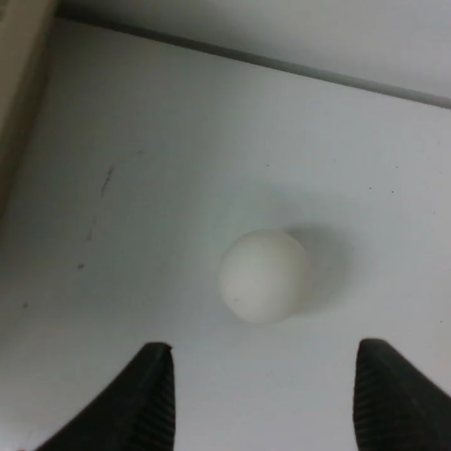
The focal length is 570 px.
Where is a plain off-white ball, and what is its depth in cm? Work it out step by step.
Location: (265, 259)
Edges: (264, 230), (264, 323)
Apparent span = 323 - 230 = 93 px
Real span ≈ 3.7 cm
Distance from the camera = focal length × real span / apparent span = 570 × 3.7 / 93 = 22.7 cm
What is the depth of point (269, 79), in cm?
27.2
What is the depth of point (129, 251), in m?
0.258
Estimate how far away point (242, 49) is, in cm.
27.8
